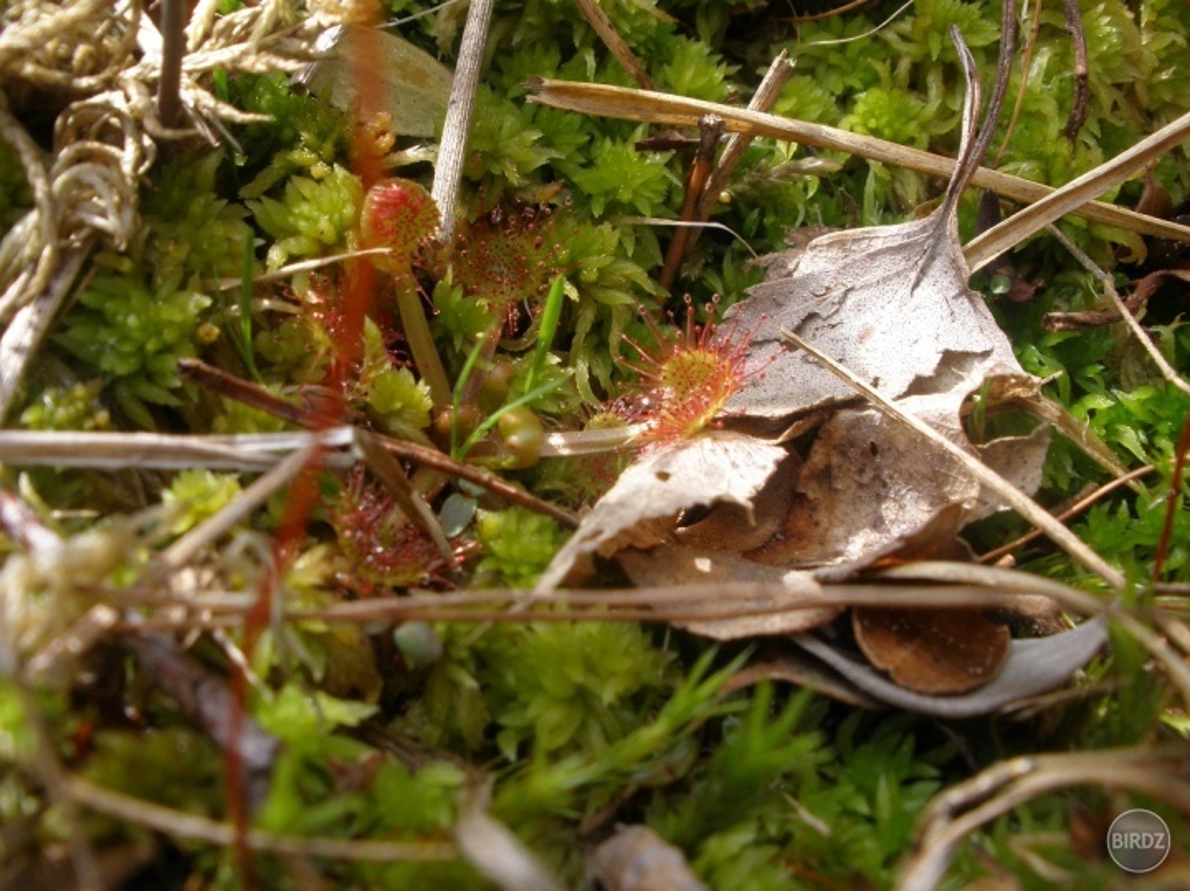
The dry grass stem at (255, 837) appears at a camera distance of 8.5 cm.
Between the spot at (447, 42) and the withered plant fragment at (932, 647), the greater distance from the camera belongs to the spot at (447, 42).
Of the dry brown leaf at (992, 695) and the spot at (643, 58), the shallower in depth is the dry brown leaf at (992, 695).
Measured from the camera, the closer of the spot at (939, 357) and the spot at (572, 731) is the spot at (572, 731).
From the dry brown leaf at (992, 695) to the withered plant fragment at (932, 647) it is 0.6 cm.
